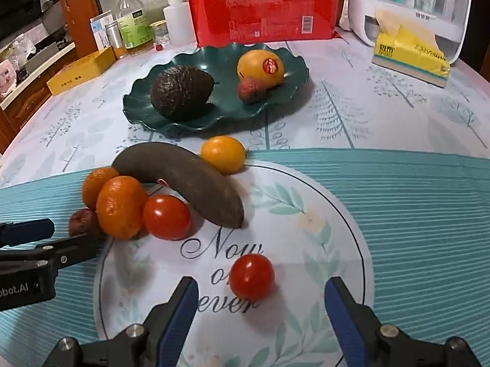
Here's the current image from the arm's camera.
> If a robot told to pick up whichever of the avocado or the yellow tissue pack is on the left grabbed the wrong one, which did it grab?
the yellow tissue pack
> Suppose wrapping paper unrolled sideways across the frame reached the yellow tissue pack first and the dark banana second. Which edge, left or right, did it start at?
right
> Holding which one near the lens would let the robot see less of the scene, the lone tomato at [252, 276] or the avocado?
the avocado
